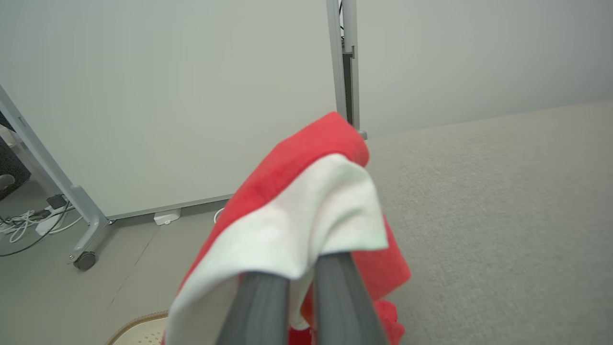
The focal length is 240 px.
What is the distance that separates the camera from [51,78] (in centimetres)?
61.6

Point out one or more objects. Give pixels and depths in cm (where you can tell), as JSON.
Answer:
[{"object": "seat", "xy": [503, 216], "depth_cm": 24.7}, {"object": "clothing", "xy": [297, 201]}, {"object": "wheeled frame leg", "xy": [86, 259], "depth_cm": 77.4}]

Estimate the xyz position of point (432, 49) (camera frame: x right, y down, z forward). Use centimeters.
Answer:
(35.8, -34.3, 64.6)

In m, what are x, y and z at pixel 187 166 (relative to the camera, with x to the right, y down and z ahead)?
(-0.401, -0.014, 0.799)

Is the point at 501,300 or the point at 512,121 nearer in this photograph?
the point at 501,300

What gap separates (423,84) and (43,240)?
161.5 cm

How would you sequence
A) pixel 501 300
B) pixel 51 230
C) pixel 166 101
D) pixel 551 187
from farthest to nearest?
pixel 51 230, pixel 166 101, pixel 551 187, pixel 501 300

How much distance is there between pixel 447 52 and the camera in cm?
65.2

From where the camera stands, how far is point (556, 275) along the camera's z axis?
0.617ft

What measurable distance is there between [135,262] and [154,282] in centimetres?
14.2

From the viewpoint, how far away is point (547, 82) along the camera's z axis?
28.00 inches

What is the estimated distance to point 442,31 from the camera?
2.039 ft

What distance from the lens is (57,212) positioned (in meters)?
1.093

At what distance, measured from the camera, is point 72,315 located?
2.079ft

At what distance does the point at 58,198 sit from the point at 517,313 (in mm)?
1708

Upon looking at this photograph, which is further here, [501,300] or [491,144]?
[491,144]

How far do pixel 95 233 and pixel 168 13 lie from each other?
80.3 centimetres

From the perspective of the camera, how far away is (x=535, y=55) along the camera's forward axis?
0.663 m
